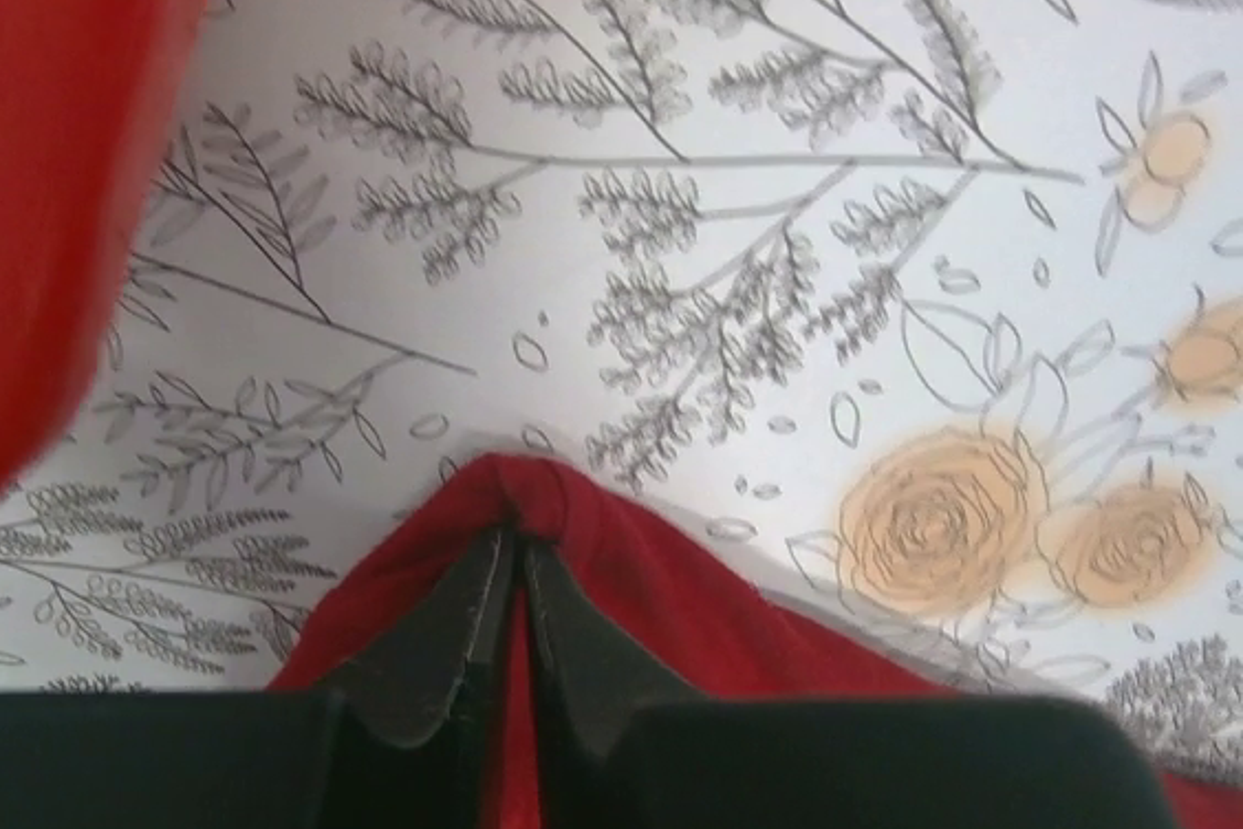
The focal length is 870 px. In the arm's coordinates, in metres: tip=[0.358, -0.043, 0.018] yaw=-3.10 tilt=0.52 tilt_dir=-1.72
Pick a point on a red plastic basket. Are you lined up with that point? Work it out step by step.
Red plastic basket: pixel (40, 29)
Going straight down, the gripper lands at: (512, 551)
Offset right in the image ≈ -0.035 m
Offset up in the image ≈ 0.076 m
Image right, in the arm's axes = (cos(yaw), sin(yaw)) = (cos(-3.10), sin(-3.10)) = (-0.999, -0.042)
Image up, in the arm's axes = (-sin(yaw), cos(yaw)) = (0.042, -0.999)
Move = offset right × image right + offset up × image up = -0.035 × (-0.999, -0.042) + 0.076 × (0.042, -0.999) = (0.038, -0.074) m
Target = tip + move = (0.358, -0.043) + (0.038, -0.074) = (0.396, -0.117) m
Length of the move = √(0.038² + (-0.074)²) = 0.083 m
Lined up (within 0.02 m)? 0.083 ≥ 0.02, so no
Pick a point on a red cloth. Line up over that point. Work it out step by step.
Red cloth: pixel (642, 572)
Going straight down, the gripper lands at: (512, 551)
Offset right in the image ≈ 0.021 m
Offset up in the image ≈ -0.001 m
Image right, in the arm's axes = (cos(yaw), sin(yaw)) = (cos(-3.10), sin(-3.10)) = (-0.999, -0.042)
Image up, in the arm's axes = (-sin(yaw), cos(yaw)) = (0.042, -0.999)
Move = offset right × image right + offset up × image up = 0.021 × (-0.999, -0.042) + (-0.001) × (0.042, -0.999) = (-0.021, 0.000) m
Target = tip + move = (0.358, -0.043) + (-0.021, 0.000) = (0.337, -0.043) m
Length of the move = √((-0.021)² + 0.000²) = 0.021 m
Lined up before the move (within 0.02 m)? 0.021 ≥ 0.02, so no
